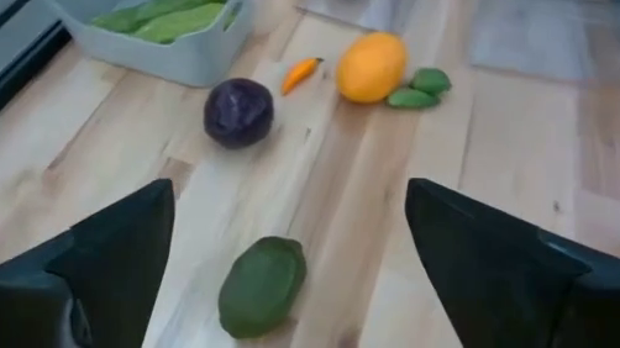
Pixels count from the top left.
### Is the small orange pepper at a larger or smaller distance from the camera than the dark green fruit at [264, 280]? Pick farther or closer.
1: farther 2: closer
1

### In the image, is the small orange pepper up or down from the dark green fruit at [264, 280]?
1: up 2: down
1

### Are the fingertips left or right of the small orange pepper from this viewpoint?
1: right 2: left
2

